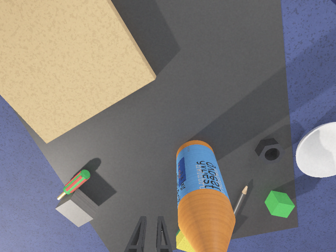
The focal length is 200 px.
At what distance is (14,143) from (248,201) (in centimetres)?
46.7

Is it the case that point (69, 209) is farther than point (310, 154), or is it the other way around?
point (69, 209)

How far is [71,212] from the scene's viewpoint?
0.399 metres

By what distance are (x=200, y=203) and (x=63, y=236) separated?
41.4 cm

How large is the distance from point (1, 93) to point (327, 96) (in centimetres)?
50.5

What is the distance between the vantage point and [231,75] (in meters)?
0.312

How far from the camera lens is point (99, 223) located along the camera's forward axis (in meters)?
0.458

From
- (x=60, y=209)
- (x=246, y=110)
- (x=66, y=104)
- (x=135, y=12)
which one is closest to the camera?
(x=135, y=12)

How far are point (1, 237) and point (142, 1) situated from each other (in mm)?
604

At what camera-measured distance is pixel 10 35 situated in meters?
0.272

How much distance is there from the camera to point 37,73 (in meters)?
0.293

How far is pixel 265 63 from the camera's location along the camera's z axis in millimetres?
303

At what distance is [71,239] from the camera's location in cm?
48.4

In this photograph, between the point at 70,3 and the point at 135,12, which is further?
the point at 135,12

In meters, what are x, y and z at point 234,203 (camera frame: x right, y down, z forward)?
(0.139, 0.163, 0.423)

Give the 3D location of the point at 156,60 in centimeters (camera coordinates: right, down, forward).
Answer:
(-1.6, -9.8, 30.5)

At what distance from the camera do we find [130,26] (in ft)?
0.940
